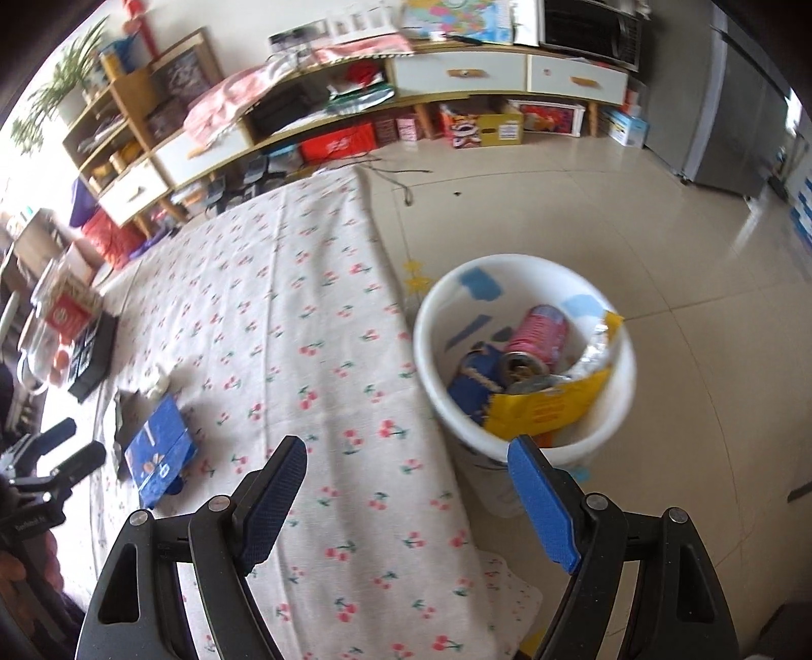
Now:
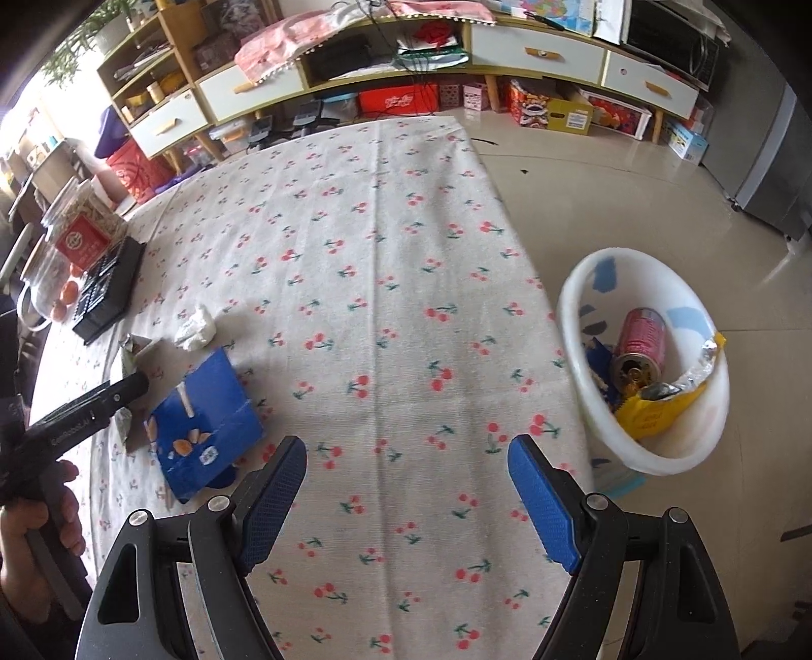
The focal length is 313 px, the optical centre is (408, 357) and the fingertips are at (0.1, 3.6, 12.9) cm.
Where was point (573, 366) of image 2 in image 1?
[421, 375]
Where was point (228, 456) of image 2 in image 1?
[175, 470]
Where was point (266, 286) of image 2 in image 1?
[200, 344]
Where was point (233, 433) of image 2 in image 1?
[177, 453]
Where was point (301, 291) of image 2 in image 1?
[222, 346]
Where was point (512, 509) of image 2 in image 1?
[370, 500]
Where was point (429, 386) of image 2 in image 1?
[300, 406]
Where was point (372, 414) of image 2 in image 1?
[263, 430]
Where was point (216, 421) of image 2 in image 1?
[168, 446]
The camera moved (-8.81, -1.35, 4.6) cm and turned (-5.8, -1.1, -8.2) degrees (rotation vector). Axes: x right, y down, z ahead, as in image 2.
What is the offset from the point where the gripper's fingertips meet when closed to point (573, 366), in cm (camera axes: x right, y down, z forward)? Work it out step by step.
Same point in image 1: (421, 375)
Lens distortion: too large to triangulate
Estimated depth: about 17.3 cm
Right of the camera: about 10.1 cm
Down from the camera: about 0.5 cm
From the fingertips = (right, down, depth) - fingertips = (10.1, 0.5, 17.3) - (0.1, 3.6, 12.9) = (10.0, -3.1, 4.4) cm
Between the fingers? no
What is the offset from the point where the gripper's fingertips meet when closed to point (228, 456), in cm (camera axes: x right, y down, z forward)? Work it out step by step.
Same point in image 1: (175, 470)
Lens distortion: too large to triangulate
Estimated depth: about 15.2 cm
Right of the camera: about -10.3 cm
Down from the camera: about 5.7 cm
From the fingertips = (right, down, depth) - fingertips = (-10.3, 5.7, 15.2) - (0.1, 3.6, 12.9) = (-10.4, 2.1, 2.3) cm
Between the fingers? no
